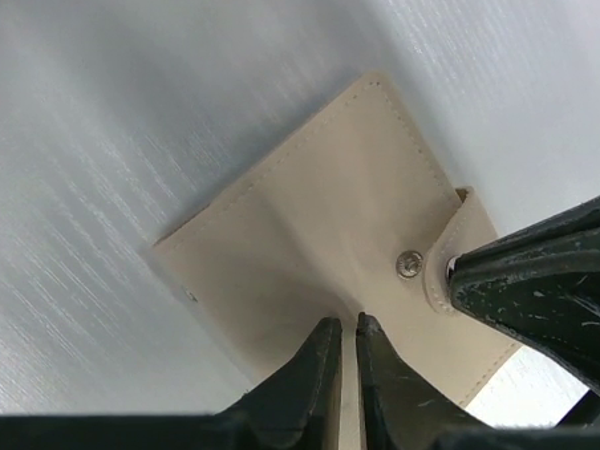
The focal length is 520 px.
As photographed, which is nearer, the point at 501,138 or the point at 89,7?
the point at 89,7

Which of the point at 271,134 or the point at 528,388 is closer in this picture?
the point at 271,134

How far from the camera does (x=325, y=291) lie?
14.6 cm

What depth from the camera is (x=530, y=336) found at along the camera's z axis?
121mm

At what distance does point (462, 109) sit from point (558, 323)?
8.3 cm

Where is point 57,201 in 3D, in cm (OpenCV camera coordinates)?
(-5.9, -0.6, 13.3)

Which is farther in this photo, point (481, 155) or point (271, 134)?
point (481, 155)

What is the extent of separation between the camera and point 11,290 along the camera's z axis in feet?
0.43

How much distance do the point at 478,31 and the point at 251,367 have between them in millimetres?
128

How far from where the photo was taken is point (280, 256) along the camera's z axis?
14.1 cm

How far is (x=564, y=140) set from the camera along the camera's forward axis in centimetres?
18.5

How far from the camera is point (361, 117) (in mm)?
144

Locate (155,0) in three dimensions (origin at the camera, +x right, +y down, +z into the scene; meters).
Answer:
(-0.036, -0.056, 0.137)

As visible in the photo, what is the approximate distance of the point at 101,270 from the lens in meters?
0.14

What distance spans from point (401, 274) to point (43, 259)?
0.10 metres

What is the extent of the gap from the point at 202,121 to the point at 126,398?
7.8 cm

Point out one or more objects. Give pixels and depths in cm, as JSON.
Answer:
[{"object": "snap", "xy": [408, 263], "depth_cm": 15.1}]

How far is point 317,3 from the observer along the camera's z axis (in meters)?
0.15
